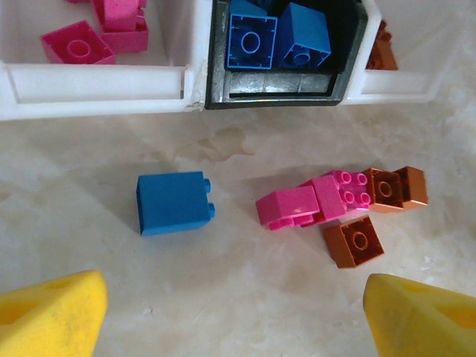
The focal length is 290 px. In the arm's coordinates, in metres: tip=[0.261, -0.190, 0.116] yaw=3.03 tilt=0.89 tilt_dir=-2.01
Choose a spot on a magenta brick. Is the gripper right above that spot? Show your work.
Magenta brick: at (290, 207)
Going straight down, the gripper lands at: (173, 290)
Offset right in the image ≈ 0.067 m
Offset up in the image ≈ 0.052 m
Image right, in the arm's axes = (cos(yaw), sin(yaw)) = (cos(3.03), sin(3.03)) = (-0.994, 0.111)
Image up, in the arm's axes = (-sin(yaw), cos(yaw)) = (-0.111, -0.994)
Move = offset right · image right + offset up · image up = 0.067 · (-0.994, 0.111) + 0.052 · (-0.111, -0.994) = (-0.072, -0.044) m
Target = tip + move = (0.261, -0.190) + (-0.072, -0.044) = (0.189, -0.234) m
Length of the move = √((-0.072)² + (-0.044)²) = 0.084 m
Lined up (within 0.02 m)? 0.084 ≥ 0.02, so no
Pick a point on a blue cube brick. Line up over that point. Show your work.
Blue cube brick: at (172, 200)
Going straight down, the gripper lands at: (173, 290)
Offset right in the image ≈ -0.010 m
Offset up in the image ≈ 0.048 m
Image right, in the arm's axes = (cos(yaw), sin(yaw)) = (cos(3.03), sin(3.03)) = (-0.994, 0.111)
Image up, in the arm's axes = (-sin(yaw), cos(yaw)) = (-0.111, -0.994)
Move = offset right · image right + offset up · image up = -0.010 · (-0.994, 0.111) + 0.048 · (-0.111, -0.994) = (0.005, -0.049) m
Target = tip + move = (0.261, -0.190) + (0.005, -0.049) = (0.266, -0.239) m
Length of the move = √(0.005² + (-0.049)²) = 0.049 m
Lined up before moving (within 0.02 m)? 0.049 ≥ 0.02, so no
